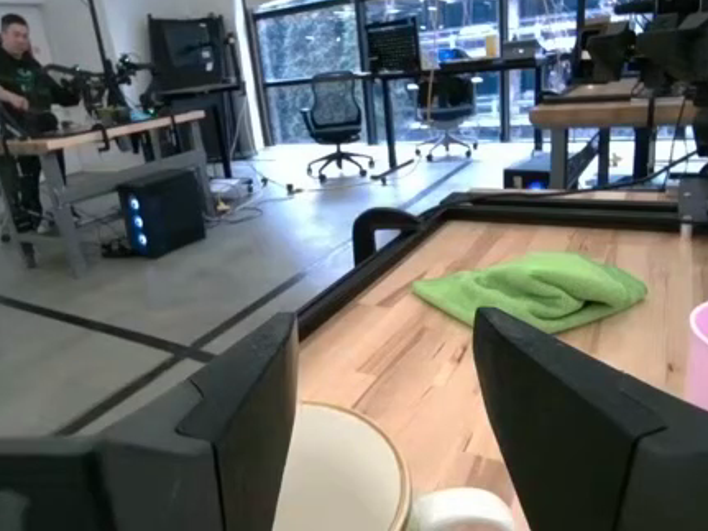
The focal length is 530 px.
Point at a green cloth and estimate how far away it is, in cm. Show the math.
Position in the image: (556, 290)
Edges: (416, 293), (646, 293)
Apparent size = 646 - 416 = 230 px
Actual size ≈ 21.8 cm
Depth = focal length * actual size / apparent size = 530 * 21.8 / 230 = 50.2 cm
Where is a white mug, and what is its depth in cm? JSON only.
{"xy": [345, 482], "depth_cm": 18.3}
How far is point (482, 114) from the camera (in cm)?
482.7
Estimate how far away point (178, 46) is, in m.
4.336
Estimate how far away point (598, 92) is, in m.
1.889
